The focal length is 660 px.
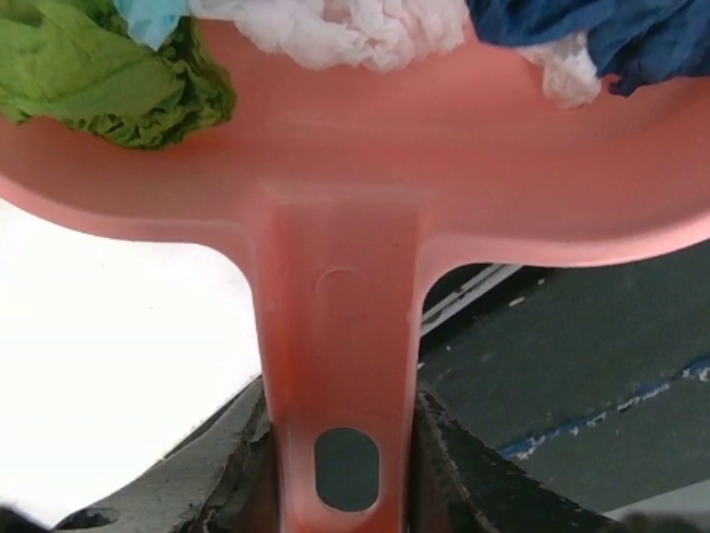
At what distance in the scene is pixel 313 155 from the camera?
0.361 ft

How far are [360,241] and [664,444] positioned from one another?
183 millimetres

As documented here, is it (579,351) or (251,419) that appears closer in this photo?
(251,419)

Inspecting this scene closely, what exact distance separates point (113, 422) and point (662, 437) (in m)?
0.212

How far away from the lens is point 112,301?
20.5 centimetres

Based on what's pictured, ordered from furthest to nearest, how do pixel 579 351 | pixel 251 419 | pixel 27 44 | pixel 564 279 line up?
pixel 579 351, pixel 564 279, pixel 251 419, pixel 27 44

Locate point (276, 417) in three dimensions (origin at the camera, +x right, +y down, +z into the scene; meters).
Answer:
(-0.013, 0.026, 0.111)

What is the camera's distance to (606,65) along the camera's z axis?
0.105 metres

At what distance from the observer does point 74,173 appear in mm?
100

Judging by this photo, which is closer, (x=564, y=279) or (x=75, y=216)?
(x=75, y=216)

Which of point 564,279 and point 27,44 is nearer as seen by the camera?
point 27,44

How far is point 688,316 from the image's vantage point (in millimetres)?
183

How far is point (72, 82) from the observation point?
9.0 centimetres

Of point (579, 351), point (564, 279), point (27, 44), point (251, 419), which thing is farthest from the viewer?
point (579, 351)

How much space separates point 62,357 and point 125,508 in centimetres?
17.8

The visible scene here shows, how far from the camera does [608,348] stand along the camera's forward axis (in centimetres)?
19.7

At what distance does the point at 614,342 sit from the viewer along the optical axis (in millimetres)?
195

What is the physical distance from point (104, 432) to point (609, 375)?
203 mm

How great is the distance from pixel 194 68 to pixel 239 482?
0.062 meters

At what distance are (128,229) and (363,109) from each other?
46 mm

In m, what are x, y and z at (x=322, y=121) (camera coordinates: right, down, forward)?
(-0.005, -0.025, 0.117)

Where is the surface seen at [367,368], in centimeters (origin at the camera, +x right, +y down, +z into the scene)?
(0.2, 1.7, 10.6)

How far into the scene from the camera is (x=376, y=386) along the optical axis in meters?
0.107
